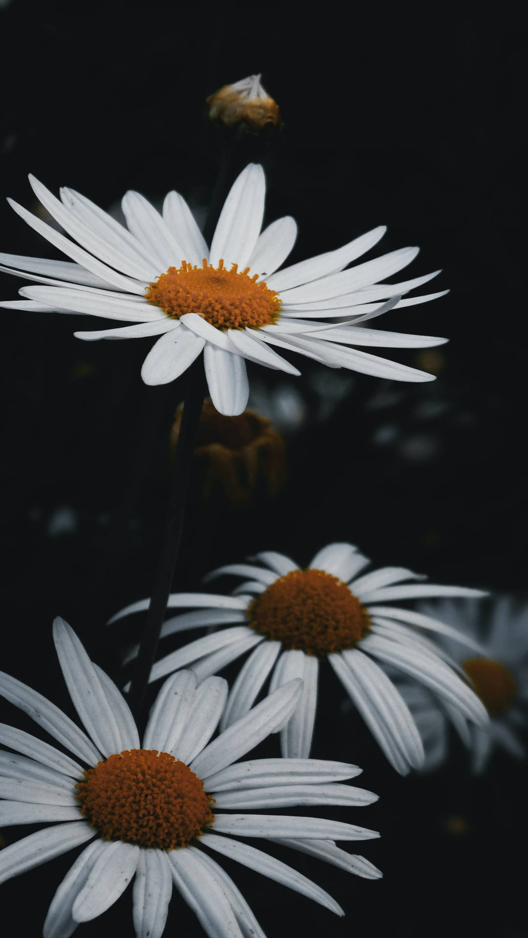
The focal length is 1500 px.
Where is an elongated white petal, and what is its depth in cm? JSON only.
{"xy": [288, 827], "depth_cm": 17.0}
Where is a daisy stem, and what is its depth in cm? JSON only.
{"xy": [168, 536], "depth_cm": 18.8}
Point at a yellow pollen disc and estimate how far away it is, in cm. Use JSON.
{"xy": [144, 799], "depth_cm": 17.2}
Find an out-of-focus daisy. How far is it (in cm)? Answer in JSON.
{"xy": [316, 636], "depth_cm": 21.9}
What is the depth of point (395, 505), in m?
0.323
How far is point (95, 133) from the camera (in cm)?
31.3
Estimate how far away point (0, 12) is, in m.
0.307
